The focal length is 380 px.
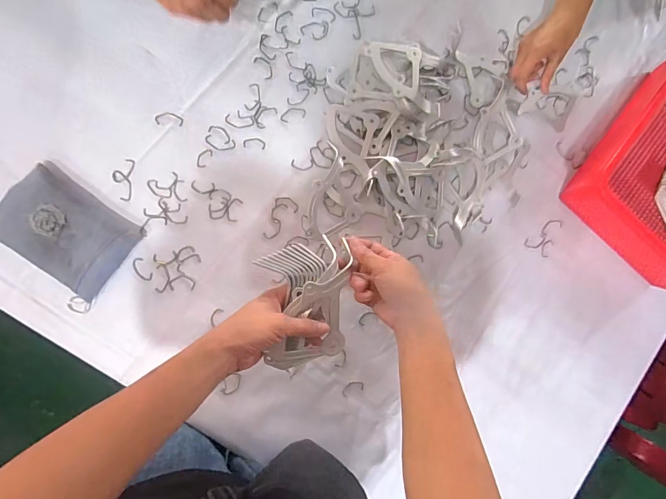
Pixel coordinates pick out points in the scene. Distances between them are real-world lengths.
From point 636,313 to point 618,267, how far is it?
91 mm

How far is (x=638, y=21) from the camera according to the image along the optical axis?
665 mm

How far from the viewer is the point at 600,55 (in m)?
0.66

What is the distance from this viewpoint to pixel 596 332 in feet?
2.12

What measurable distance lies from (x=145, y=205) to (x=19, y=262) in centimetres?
17.9

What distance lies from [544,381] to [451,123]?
47.0 centimetres

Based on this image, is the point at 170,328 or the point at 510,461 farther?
the point at 510,461

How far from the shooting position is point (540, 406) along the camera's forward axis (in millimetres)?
636

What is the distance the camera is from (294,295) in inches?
15.73

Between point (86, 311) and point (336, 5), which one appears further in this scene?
point (336, 5)

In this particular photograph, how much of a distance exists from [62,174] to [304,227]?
1.114ft

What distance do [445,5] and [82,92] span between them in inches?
22.90

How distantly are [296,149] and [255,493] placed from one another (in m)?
0.45

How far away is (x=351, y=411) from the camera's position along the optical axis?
1.904ft

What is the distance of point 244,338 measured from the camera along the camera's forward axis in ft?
1.14

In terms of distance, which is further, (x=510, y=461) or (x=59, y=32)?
(x=510, y=461)

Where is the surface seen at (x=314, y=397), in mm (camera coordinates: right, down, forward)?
(-27, 226, 572)

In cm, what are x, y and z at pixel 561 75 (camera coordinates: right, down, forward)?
(40.0, -30.6, 64.8)

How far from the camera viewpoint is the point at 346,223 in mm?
582

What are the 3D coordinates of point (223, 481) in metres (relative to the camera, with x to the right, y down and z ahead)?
(-0.115, 0.246, 0.399)

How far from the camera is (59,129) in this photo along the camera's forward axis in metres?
0.55
